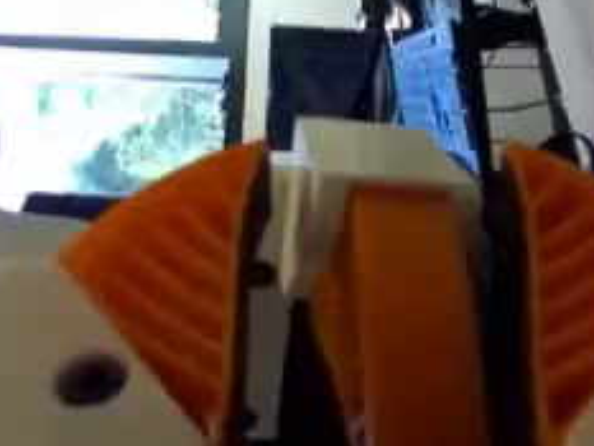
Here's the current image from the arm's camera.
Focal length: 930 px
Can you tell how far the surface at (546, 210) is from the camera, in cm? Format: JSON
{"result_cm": 14.5}
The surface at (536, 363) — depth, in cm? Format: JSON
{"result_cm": 12.0}
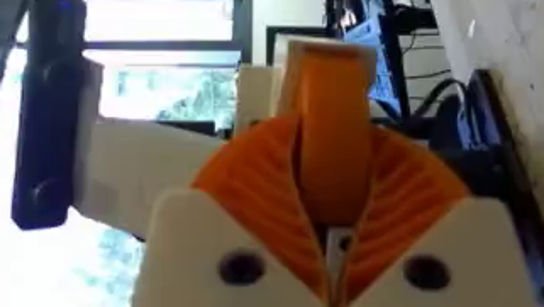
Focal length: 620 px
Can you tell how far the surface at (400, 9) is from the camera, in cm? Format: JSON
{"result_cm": 98.3}
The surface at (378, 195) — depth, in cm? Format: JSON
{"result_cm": 13.8}
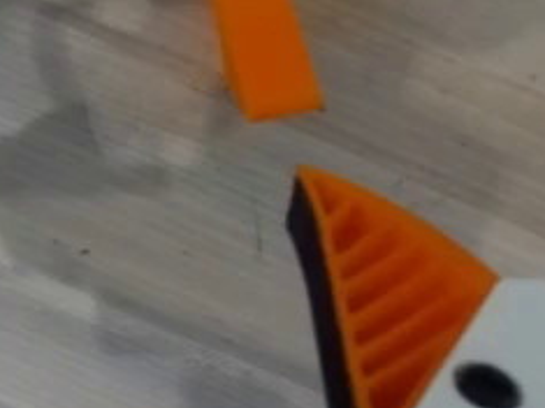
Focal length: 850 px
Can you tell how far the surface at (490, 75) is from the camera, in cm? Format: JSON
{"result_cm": 31.2}
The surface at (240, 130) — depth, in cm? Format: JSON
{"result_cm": 30.6}
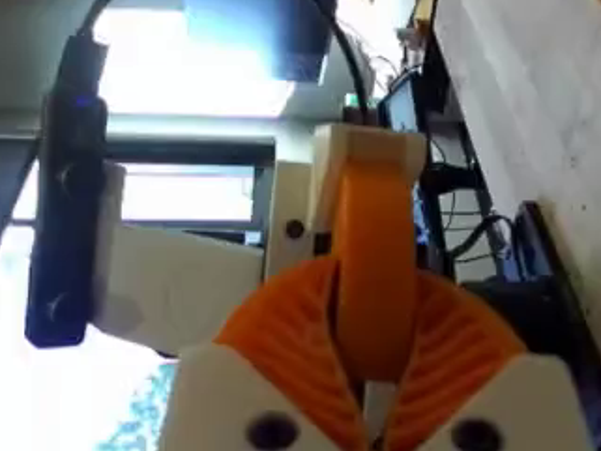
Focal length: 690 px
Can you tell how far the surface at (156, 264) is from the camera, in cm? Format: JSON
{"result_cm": 36.3}
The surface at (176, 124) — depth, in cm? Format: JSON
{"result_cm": 396.9}
